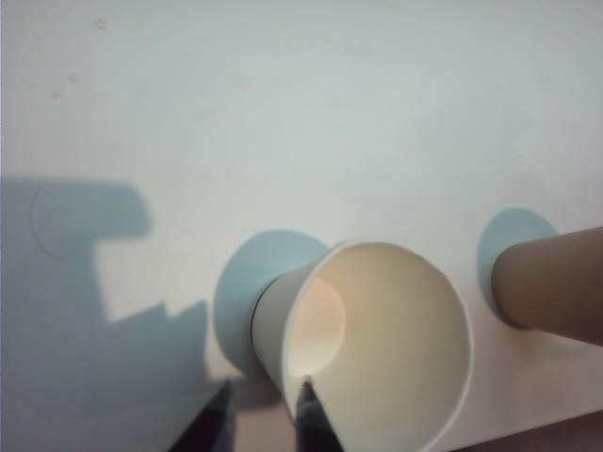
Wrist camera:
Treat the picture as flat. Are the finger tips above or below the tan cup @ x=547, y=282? below
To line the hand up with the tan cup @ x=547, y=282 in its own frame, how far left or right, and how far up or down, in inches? 5.2 inches right / 2.1 inches down
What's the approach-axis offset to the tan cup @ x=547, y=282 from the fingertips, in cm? approximately 11.8 centimetres
